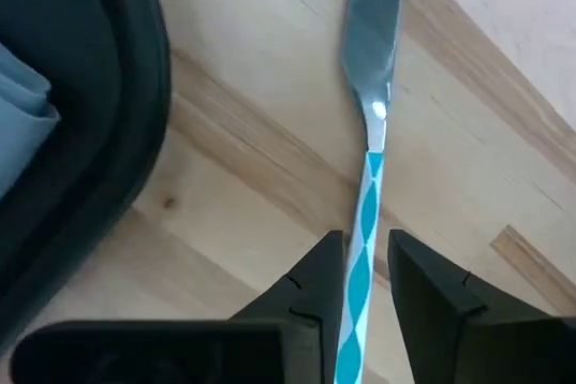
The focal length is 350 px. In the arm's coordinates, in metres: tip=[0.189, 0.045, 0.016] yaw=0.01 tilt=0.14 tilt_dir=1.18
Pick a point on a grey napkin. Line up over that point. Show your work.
Grey napkin: at (28, 116)
Where the gripper would land: (365, 228)
Error right in the picture ≈ -0.107 m
Error up in the picture ≈ 0.041 m
Picture right, in the arm's axes = (cos(yaw), sin(yaw)) = (cos(0.01), sin(0.01)) = (1.000, 0.010)
Picture up, in the arm's axes = (-sin(yaw), cos(yaw)) = (-0.010, 1.000)
Move = error right × picture right + error up × picture up = -0.107 × (1.000, 0.010) + 0.041 × (-0.010, 1.000) = (-0.107, 0.040) m
Target = tip + move = (0.189, 0.045) + (-0.107, 0.040) = (0.082, 0.085) m
Distance to move = √((-0.107)² + 0.040²) = 0.114 m
Lined up before the move (within 0.02 m)? 0.114 ≥ 0.02, so no
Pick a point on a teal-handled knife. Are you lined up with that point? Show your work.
Teal-handled knife: at (371, 31)
Where the gripper would land: (365, 228)
Error right in the picture ≈ 0.001 m
Error up in the picture ≈ 0.070 m
Picture right, in the arm's axes = (cos(yaw), sin(yaw)) = (cos(0.01), sin(0.01)) = (1.000, 0.010)
Picture up, in the arm's axes = (-sin(yaw), cos(yaw)) = (-0.010, 1.000)
Move = error right × picture right + error up × picture up = 0.001 × (1.000, 0.010) + 0.070 × (-0.010, 1.000) = (0.000, 0.070) m
Target = tip + move = (0.189, 0.045) + (0.000, 0.070) = (0.189, 0.115) m
Distance to move = √(0.000² + 0.070²) = 0.070 m
Lined up (within 0.02 m)? 0.070 ≥ 0.02, so no
